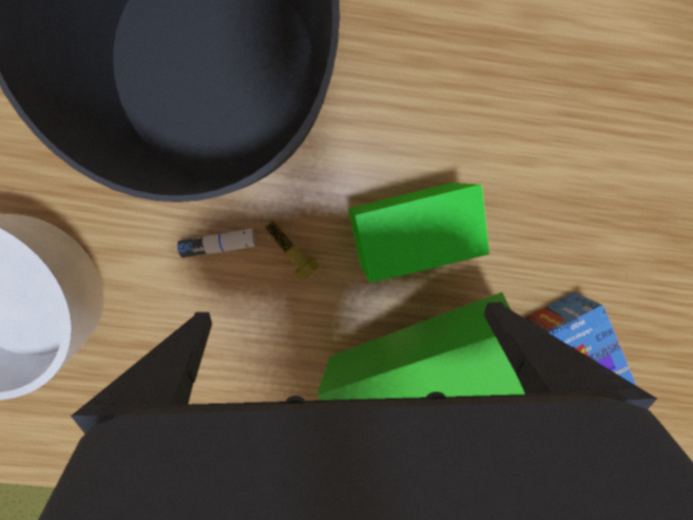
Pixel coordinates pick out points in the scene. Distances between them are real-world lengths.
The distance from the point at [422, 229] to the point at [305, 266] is 68 mm.
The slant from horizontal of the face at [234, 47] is 0°.
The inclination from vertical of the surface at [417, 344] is 0°.
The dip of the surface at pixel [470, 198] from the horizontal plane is 0°.
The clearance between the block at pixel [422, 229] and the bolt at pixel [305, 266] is 24 mm.
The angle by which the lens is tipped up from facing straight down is 15°.
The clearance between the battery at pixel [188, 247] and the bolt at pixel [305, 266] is 7 mm.
